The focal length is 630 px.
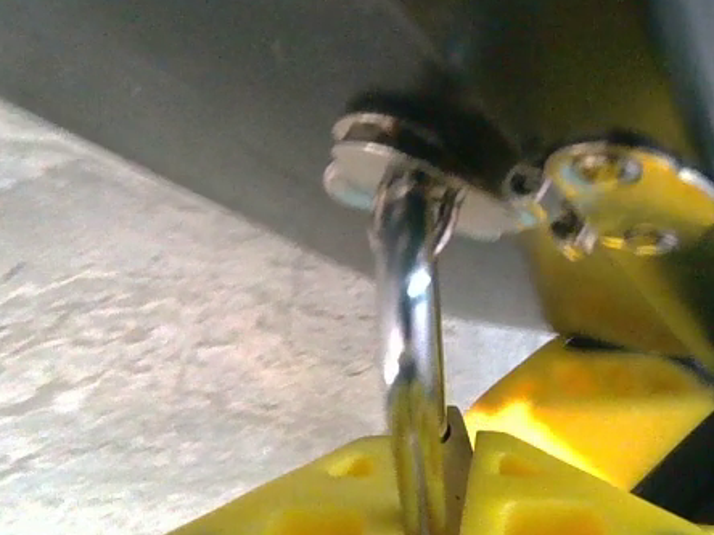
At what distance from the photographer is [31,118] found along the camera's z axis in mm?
105

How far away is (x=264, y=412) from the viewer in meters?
0.161

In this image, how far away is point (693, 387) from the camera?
0.148 meters

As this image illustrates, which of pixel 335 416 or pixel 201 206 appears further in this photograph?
pixel 335 416

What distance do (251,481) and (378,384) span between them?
0.049m

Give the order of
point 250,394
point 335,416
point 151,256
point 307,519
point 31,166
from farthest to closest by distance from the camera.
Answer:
point 335,416
point 250,394
point 151,256
point 31,166
point 307,519

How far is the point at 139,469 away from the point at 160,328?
0.099 ft

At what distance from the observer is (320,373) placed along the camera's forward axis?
0.569 feet

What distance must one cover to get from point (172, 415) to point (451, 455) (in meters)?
0.077

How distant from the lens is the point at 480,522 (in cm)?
6.6

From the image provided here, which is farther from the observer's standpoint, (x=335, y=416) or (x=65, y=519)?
(x=335, y=416)

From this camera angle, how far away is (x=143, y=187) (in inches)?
4.88

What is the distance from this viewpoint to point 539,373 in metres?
0.147

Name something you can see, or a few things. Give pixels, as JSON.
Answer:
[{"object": "silver hasp", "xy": [386, 167]}, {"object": "small yellowish key", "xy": [619, 195]}]

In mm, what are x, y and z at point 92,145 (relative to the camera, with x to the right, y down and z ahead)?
(-44, -21, 110)

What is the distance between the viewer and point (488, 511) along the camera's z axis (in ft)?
0.223

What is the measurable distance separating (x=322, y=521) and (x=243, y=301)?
0.267ft

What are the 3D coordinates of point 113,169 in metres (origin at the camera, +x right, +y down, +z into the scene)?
(-0.044, -0.018, 0.118)
